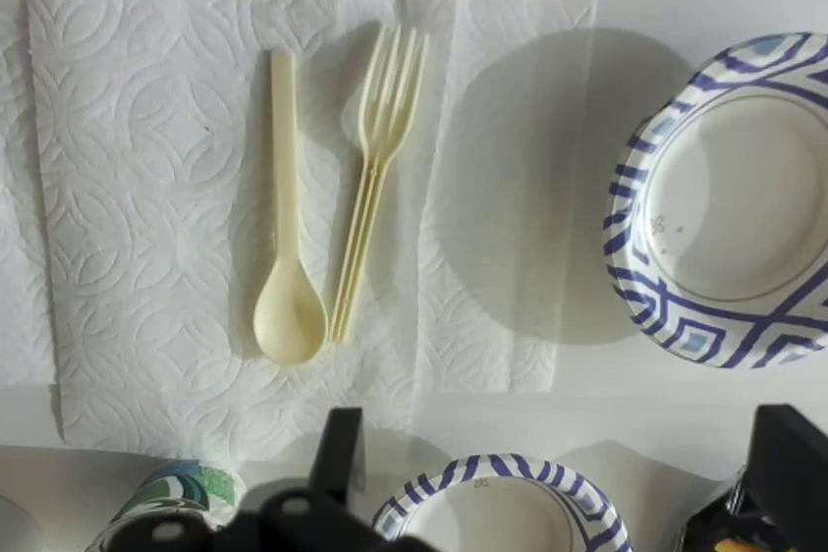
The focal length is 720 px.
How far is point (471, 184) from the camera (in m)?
0.34
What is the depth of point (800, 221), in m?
0.36
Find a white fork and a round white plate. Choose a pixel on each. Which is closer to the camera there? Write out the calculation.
White fork: at (395, 70), depth: about 32.1 cm
Round white plate: at (766, 224), depth: about 35.7 cm
Depths: 32.1 < 35.7
Answer: white fork
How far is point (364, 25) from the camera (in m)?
0.31
